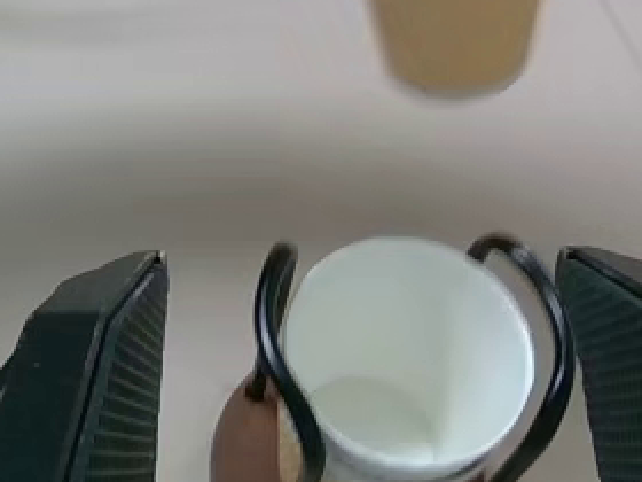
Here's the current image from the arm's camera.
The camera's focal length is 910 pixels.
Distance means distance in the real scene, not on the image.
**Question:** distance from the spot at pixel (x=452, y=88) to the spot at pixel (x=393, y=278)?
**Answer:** 7.0 cm

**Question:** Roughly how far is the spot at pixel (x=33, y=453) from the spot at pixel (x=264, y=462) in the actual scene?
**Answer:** 28.1 cm

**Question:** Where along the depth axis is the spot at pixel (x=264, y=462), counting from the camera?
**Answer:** 33.9 cm

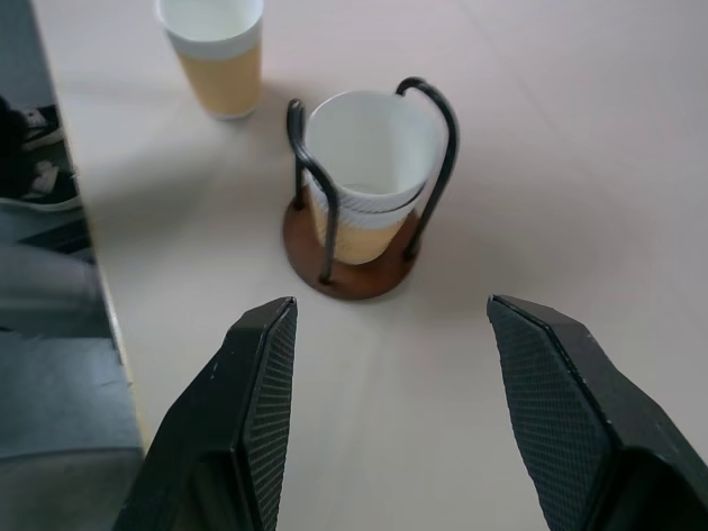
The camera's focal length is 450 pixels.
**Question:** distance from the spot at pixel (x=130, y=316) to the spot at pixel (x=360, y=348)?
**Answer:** 15.9 cm

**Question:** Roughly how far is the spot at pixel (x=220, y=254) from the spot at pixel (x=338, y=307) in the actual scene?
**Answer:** 9.5 cm

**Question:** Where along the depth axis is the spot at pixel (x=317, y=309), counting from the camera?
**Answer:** 31.4 cm

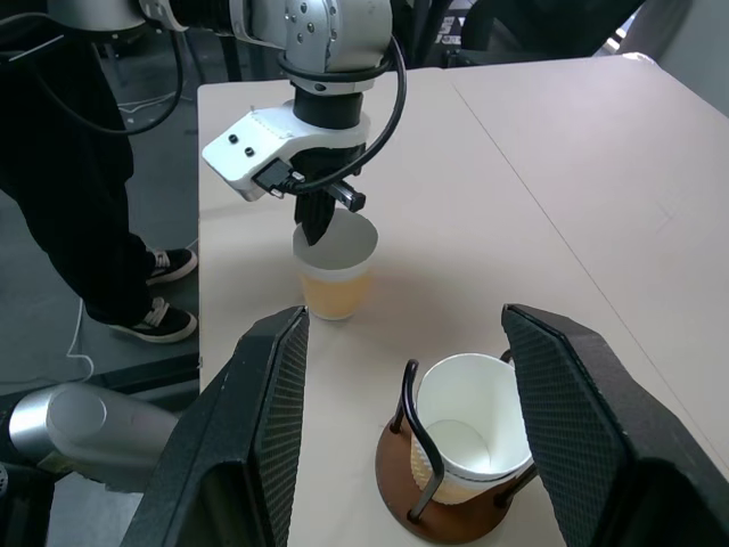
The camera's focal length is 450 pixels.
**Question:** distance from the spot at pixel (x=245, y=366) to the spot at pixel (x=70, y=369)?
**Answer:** 129.2 cm

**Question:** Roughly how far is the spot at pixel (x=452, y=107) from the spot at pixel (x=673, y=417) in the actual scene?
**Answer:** 64.6 cm

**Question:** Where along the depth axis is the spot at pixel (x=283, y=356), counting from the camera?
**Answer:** 7.6 cm

